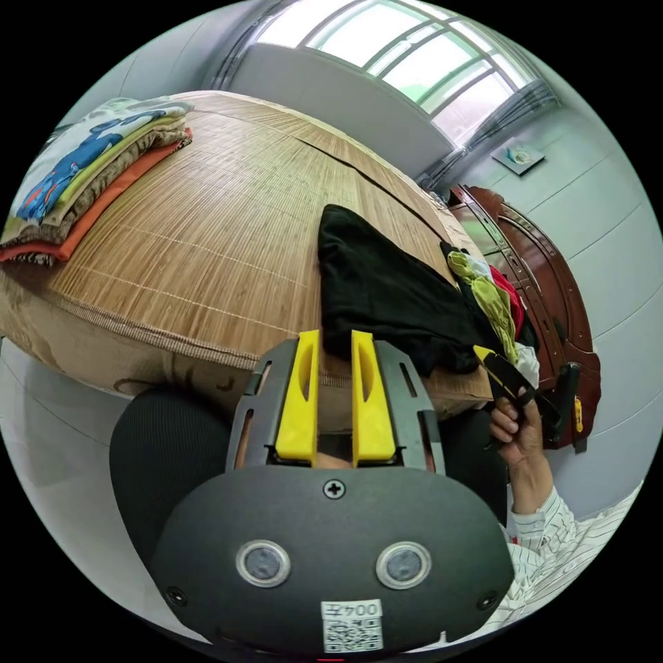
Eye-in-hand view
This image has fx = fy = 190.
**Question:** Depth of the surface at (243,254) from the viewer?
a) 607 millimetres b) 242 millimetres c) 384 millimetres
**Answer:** b)

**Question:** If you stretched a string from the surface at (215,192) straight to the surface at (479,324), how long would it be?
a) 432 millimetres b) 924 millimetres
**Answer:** b)

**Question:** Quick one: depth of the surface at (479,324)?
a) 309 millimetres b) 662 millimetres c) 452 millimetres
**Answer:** b)

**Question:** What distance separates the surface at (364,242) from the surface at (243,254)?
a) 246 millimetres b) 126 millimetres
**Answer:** a)

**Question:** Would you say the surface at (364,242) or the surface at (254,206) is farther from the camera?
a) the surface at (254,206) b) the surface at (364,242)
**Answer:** b)

